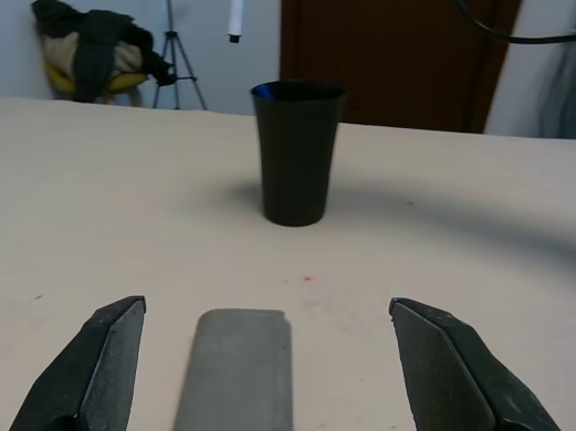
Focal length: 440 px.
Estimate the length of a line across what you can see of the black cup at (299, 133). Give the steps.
True size ≈ 13.2 cm
Edges: (299, 81), (299, 225)
Apparent size = 225 - 81 = 144 px
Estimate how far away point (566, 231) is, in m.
0.369
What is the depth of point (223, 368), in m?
0.230
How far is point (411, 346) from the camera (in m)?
0.106
